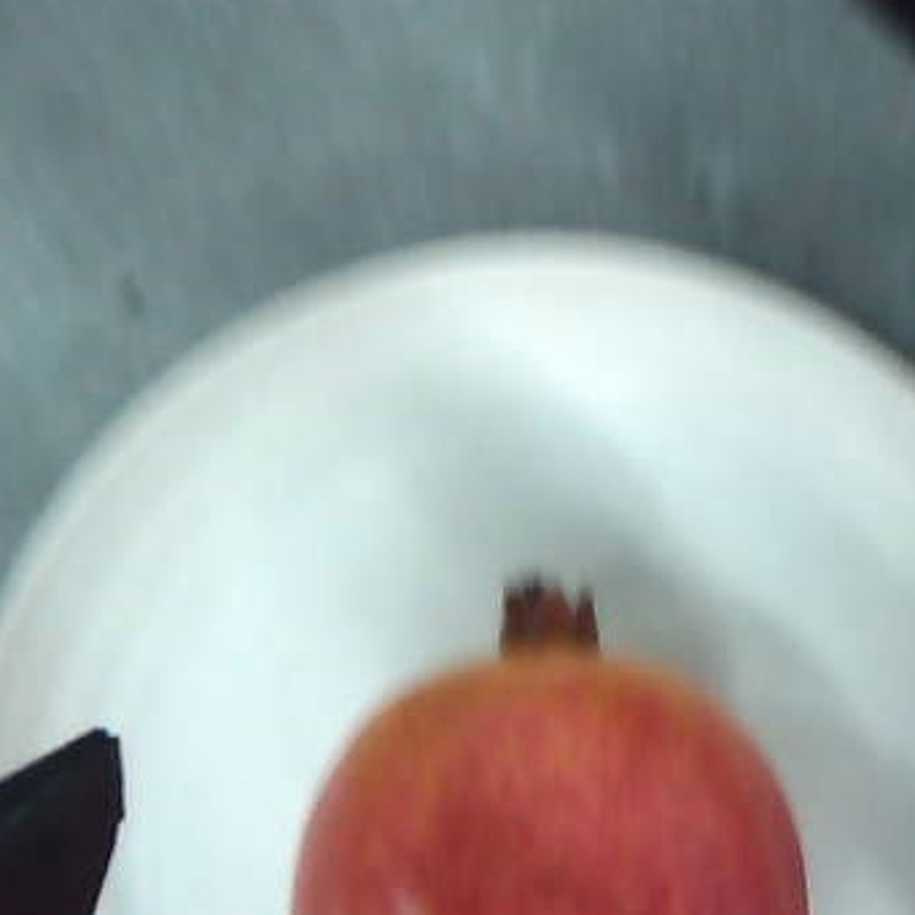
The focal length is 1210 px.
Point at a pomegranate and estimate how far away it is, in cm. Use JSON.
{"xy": [553, 889], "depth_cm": 14.5}
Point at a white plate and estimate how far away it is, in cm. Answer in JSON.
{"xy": [631, 418], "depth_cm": 23.4}
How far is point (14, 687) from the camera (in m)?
0.22
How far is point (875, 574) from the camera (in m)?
0.23
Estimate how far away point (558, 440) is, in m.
0.24
